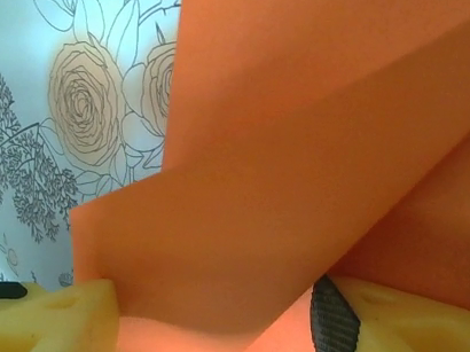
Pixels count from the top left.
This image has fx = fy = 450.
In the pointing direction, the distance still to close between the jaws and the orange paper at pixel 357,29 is 0.8cm.
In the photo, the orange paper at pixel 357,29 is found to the right of the gripper.
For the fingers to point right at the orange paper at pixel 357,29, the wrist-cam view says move up.
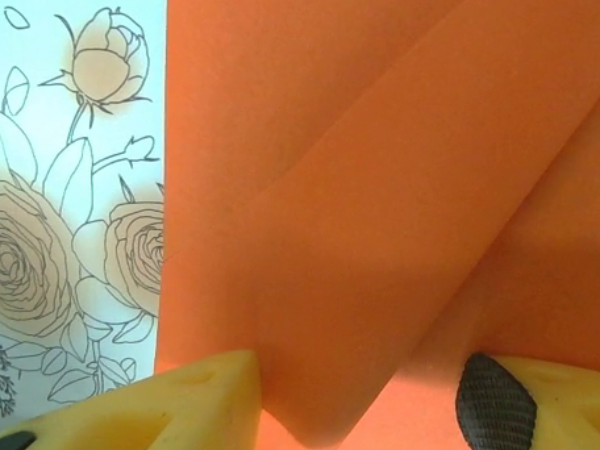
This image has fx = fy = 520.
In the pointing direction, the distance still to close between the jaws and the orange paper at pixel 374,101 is 0.8cm.
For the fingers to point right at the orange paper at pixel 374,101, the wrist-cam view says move up.
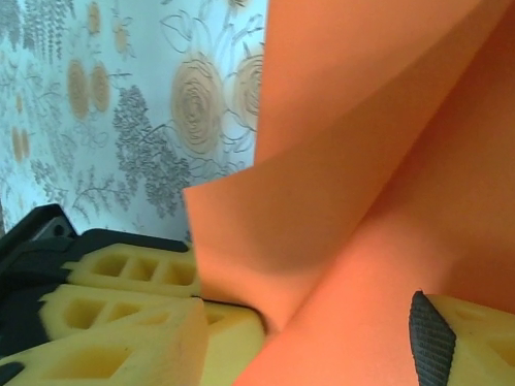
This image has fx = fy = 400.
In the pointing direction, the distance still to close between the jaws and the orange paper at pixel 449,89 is 1.8cm.
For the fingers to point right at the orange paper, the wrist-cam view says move up.
